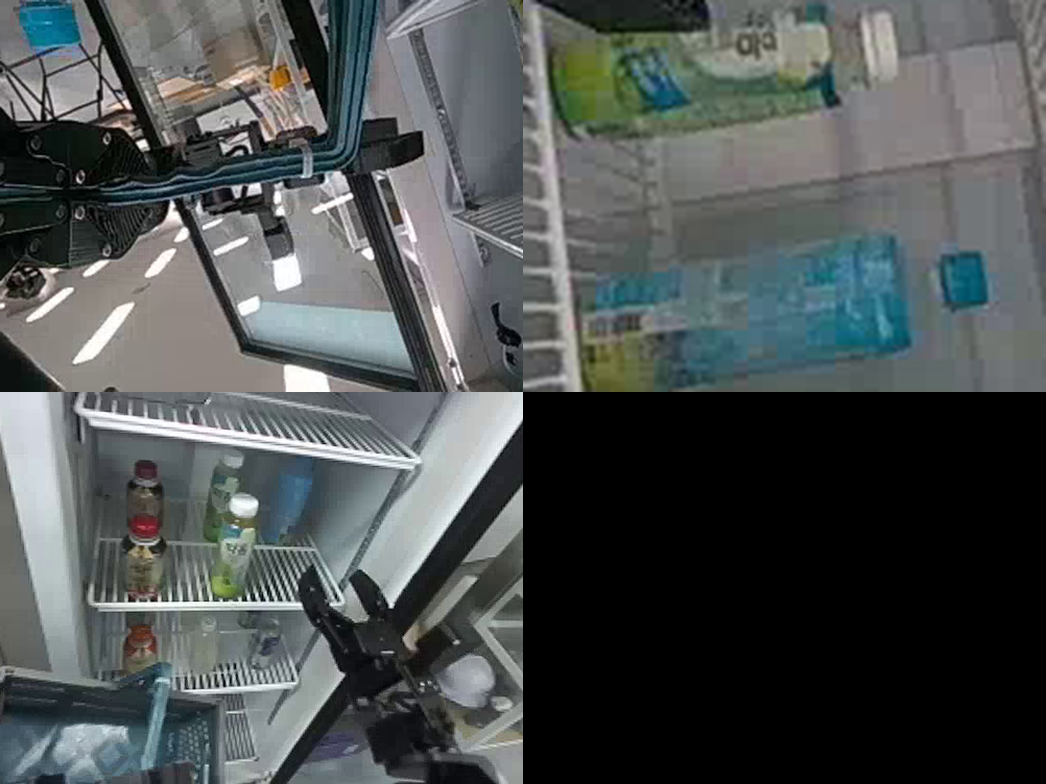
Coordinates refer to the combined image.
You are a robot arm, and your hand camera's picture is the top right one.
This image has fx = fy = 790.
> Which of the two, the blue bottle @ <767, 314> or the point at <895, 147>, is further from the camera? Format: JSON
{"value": "point at <895, 147>"}
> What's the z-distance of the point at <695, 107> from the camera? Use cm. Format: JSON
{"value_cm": 44.2}
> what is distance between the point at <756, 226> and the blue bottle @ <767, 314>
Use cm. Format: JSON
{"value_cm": 19.5}
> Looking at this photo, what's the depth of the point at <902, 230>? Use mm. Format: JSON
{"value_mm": 571}
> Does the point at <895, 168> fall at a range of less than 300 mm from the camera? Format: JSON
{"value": false}
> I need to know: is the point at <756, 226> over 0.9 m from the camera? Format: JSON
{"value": false}
